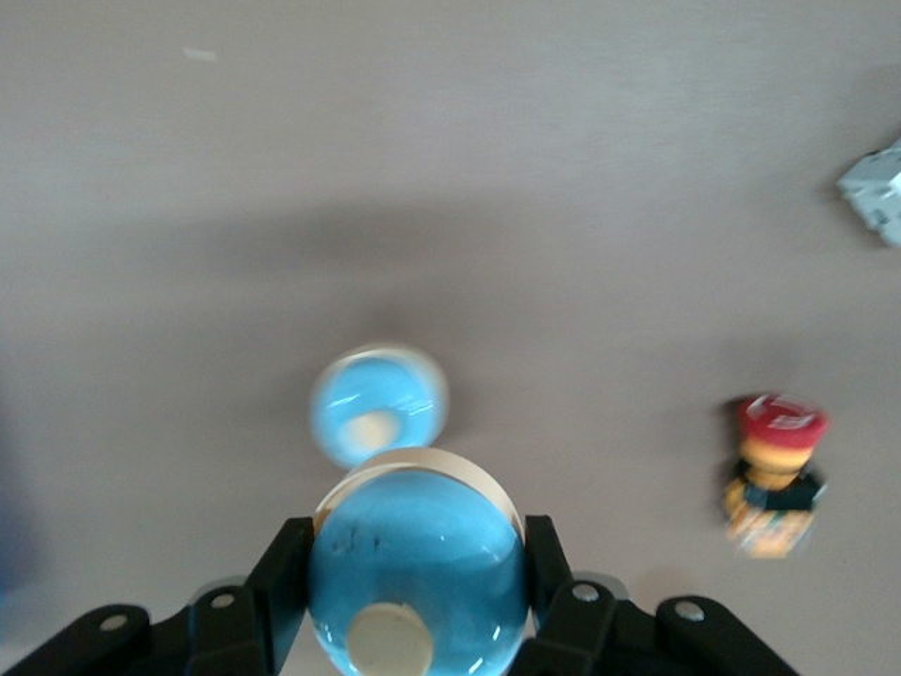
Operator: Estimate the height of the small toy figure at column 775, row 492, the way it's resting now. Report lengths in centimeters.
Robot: 3.2
